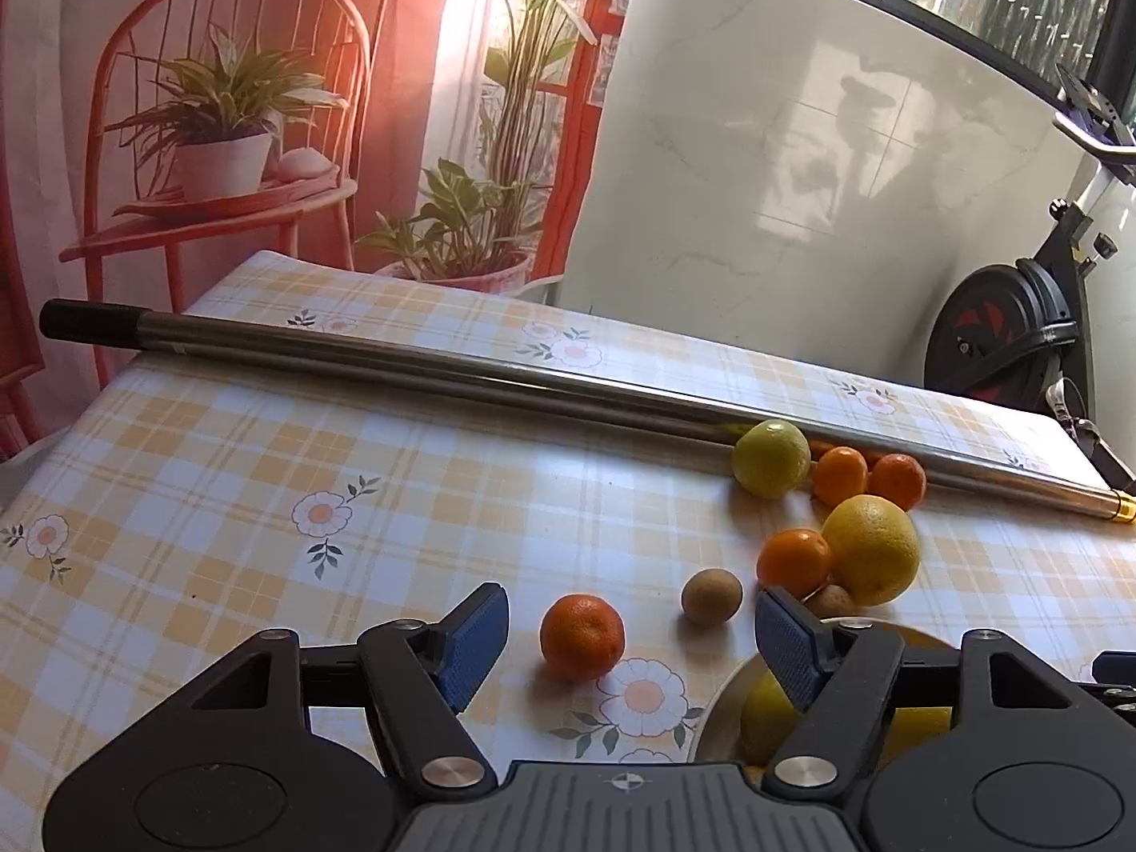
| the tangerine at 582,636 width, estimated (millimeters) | 35 |
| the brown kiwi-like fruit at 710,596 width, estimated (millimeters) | 30 |
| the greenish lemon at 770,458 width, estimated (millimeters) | 49 |
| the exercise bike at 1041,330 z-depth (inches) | 40 |
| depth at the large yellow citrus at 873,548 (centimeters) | 29 |
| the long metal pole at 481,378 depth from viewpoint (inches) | 14 |
